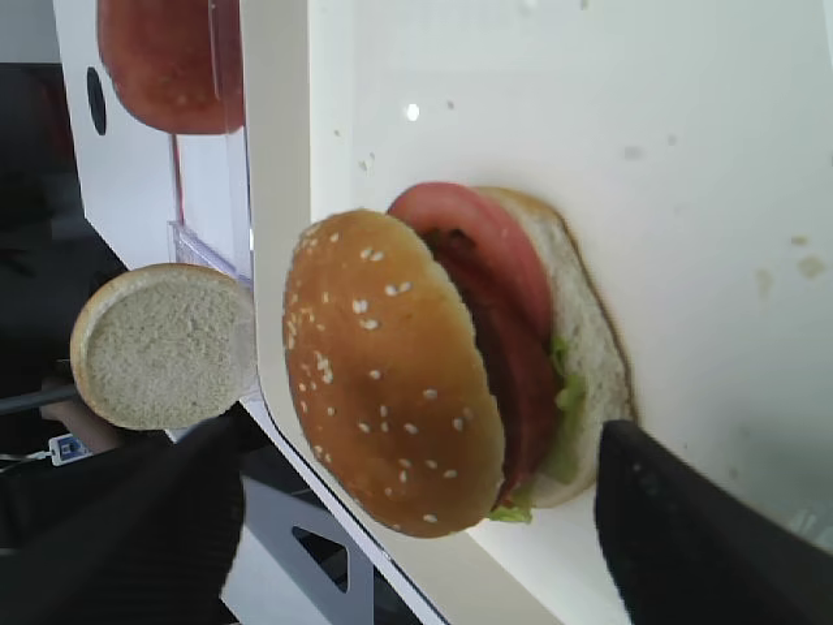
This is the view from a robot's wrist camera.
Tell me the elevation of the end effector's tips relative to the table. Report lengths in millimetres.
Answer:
64
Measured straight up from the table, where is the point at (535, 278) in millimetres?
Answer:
17
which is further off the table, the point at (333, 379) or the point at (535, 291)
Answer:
point at (333, 379)
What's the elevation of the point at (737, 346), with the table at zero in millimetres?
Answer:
0
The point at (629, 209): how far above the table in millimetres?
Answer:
0
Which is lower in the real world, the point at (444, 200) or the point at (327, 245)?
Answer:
point at (444, 200)
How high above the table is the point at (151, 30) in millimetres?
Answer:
48
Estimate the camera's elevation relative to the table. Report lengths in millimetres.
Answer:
124
